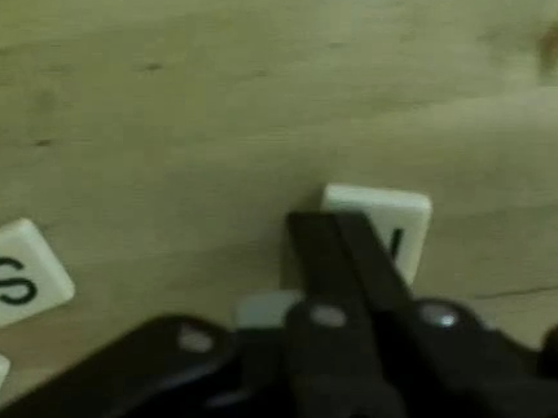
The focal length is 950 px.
> between the point at (21,27) and the point at (78,388) which is further from camera
Answer in a sentence.
For the point at (21,27) versus the point at (78,388), the deeper object is the point at (21,27).
> Is the tile located at (407,210) less than 14cm from the camera?
Nope.
> Estimate how far from the lens the point at (111,131) is. In cm, please. Answer in a sentence.
Along the camera's viewing axis, the point at (111,131) is 16.6cm out.
> Depth to the point at (96,20), please. In cm, please. Answer in a sentence.
The point at (96,20) is at a depth of 15.5cm.
> Give me the depth of the point at (273,132). In cm, please. Answer in a sentence.
The camera sees the point at (273,132) at a depth of 16.8cm.
> please estimate depth for the point at (96,209)
In cm, please. Answer in a sentence.
The point at (96,209) lies at roughly 17.4cm from the camera.
> Has the point at (288,45) got more than 7cm of space between it and the camera?
Yep.
